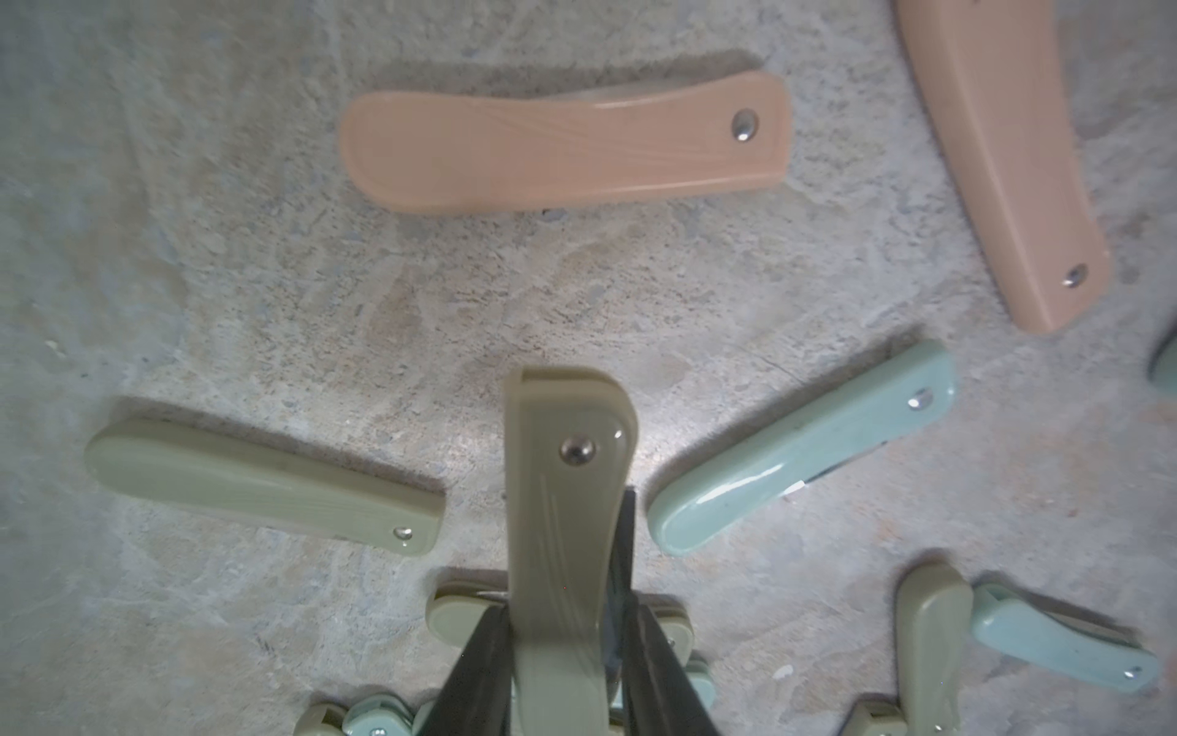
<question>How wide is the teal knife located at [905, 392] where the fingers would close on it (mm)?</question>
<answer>21mm.</answer>
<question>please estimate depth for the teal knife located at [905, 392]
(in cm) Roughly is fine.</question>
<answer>12cm.</answer>
